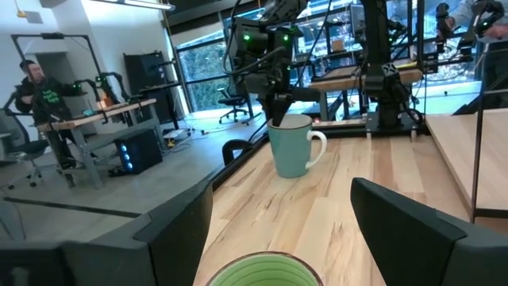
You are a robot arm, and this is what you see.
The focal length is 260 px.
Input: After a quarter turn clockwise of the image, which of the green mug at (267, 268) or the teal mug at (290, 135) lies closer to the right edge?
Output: The teal mug.
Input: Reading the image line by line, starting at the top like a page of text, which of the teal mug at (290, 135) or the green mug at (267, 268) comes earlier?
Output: The teal mug.
